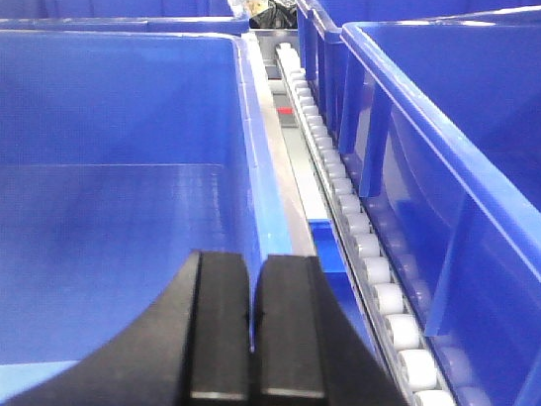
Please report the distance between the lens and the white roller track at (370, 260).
19.7 inches, roughly.
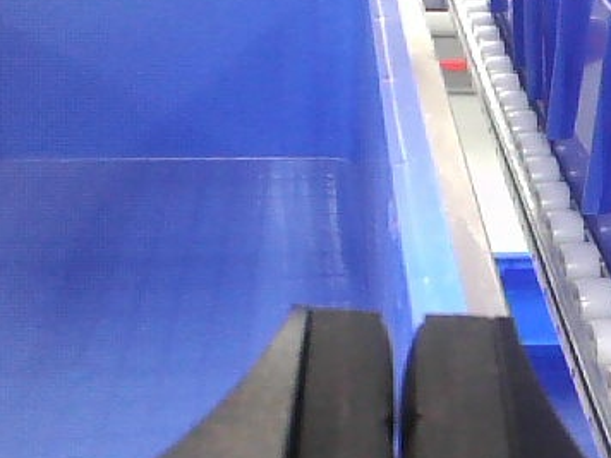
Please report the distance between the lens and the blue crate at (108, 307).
19.2 inches, roughly.
